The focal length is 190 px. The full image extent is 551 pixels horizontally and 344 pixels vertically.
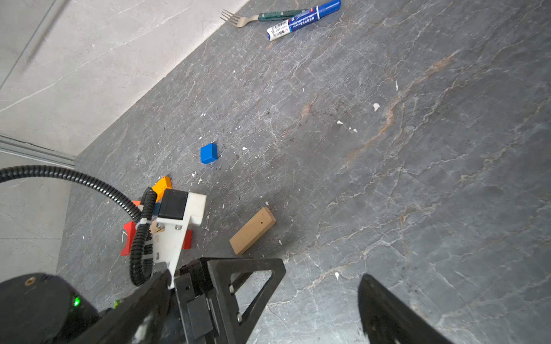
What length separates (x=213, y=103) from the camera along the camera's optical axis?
420 millimetres

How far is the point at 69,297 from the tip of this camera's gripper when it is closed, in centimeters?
11.6

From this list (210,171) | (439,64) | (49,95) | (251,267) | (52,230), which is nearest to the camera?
(251,267)

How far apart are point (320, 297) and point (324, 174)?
142mm

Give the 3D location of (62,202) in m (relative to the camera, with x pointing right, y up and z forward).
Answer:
(-0.734, -0.100, 0.705)

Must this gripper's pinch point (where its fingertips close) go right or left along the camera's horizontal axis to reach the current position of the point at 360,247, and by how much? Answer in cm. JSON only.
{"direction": "right", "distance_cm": 11.4}

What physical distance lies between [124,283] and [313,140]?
1.548 feet

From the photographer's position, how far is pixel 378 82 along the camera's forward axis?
26.1cm

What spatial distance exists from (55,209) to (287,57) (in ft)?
2.985

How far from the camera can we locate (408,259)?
0.201 metres

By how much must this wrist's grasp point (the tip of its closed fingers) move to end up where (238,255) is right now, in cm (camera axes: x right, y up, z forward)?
(-3.8, -7.0, 20.4)

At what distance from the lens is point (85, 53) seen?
19.49 inches

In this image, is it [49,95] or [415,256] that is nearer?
[415,256]

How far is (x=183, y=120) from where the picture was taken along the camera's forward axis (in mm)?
457

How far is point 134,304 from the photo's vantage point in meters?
0.073

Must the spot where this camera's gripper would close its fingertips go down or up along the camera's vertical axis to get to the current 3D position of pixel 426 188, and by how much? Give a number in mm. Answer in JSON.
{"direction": "up", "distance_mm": 35}

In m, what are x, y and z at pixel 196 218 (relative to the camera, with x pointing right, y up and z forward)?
(-0.074, -0.047, 0.210)

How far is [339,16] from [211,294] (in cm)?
40.9

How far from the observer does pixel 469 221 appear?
0.613 ft

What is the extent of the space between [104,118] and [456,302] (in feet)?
2.990

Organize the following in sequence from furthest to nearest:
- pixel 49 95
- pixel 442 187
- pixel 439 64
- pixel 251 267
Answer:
pixel 49 95, pixel 439 64, pixel 442 187, pixel 251 267

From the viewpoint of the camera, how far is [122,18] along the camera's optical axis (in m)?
0.455

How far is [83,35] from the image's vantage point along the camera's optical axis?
1.529 ft

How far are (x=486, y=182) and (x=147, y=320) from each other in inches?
11.42

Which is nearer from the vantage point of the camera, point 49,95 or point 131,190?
point 131,190

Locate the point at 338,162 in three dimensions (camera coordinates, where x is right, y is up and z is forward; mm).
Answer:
(100, 13, 261)

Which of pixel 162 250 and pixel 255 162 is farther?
pixel 255 162
